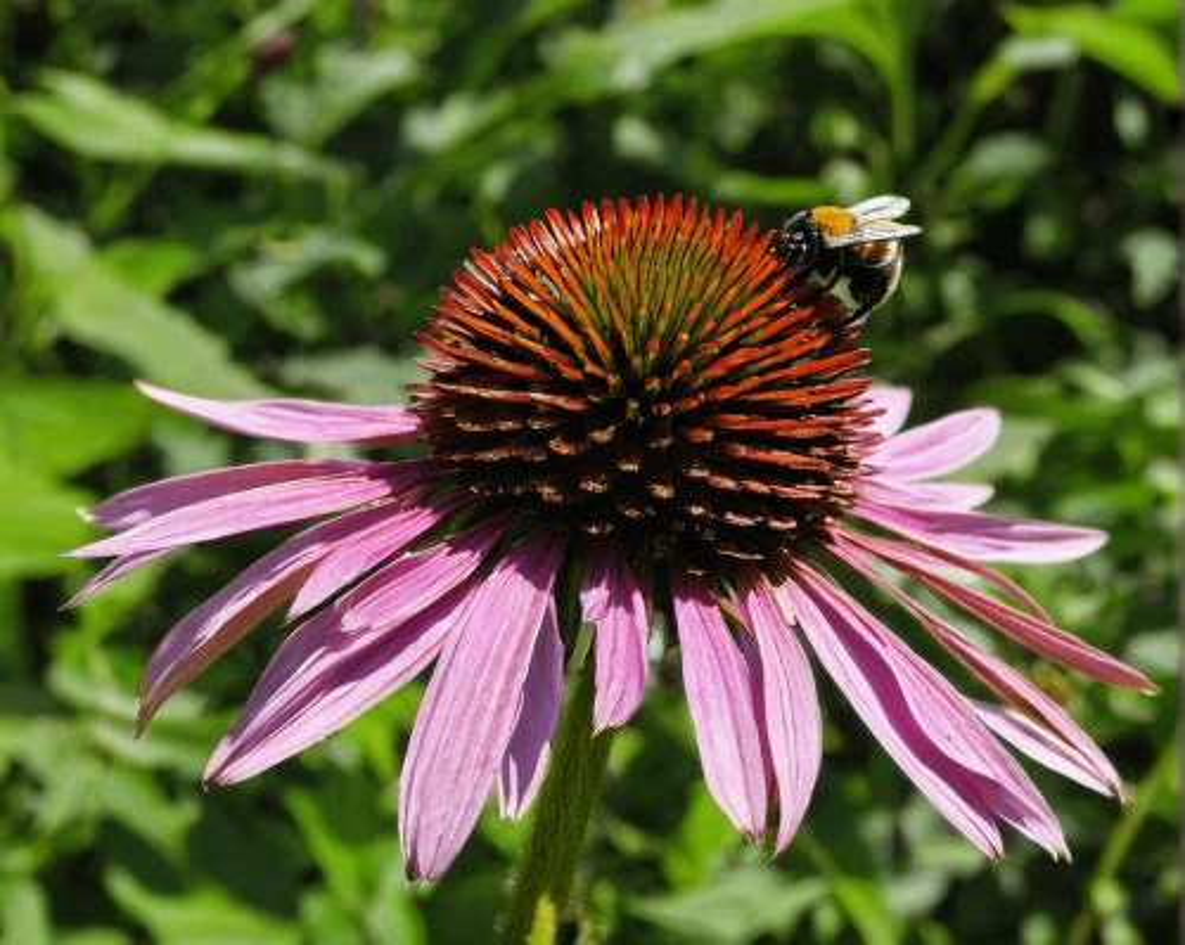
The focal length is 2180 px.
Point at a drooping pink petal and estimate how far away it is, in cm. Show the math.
Position in the image: (472, 706)
Opposite edges: (411, 877), (536, 534)
Apparent size = √((536 - 411)² + (877 - 534)²) = 365 px
Real size ≈ 3.0 cm
Depth = focal length × real size / apparent size = 2180 × 3.0 / 365 = 17.9 cm
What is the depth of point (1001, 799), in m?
0.183
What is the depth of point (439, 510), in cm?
19.7
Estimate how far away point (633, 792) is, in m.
0.275
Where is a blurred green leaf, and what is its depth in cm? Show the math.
Position in the image: (150, 131)
Opposite edges: (13, 100), (337, 174)
Apparent size = √((337 - 13)² + (174 - 100)²) = 332 px
Real size ≈ 4.7 cm
Depth = focal length × real size / apparent size = 2180 × 4.7 / 332 = 30.9 cm
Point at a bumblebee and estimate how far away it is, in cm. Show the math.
Position in the image: (852, 247)
Opposite edges: (783, 235), (904, 254)
Apparent size = √((904 - 783)² + (254 - 235)²) = 122 px
Real size ≈ 1.2 cm
Depth = focal length × real size / apparent size = 2180 × 1.2 / 122 = 21.4 cm
